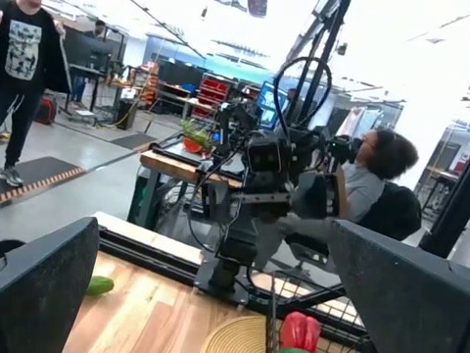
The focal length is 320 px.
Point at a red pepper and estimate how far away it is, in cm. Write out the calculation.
Position in the image: (302, 327)
Edges: (282, 328), (318, 334)
Span in pixels = √((318 - 282)² + (334 - 328)²) = 36 px
True span ≈ 6.4 cm
Depth = focal length × true span / span in pixels = 320 × 6.4 / 36 = 56.9 cm
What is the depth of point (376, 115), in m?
4.63
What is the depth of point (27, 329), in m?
0.07
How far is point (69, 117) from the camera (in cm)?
553.5
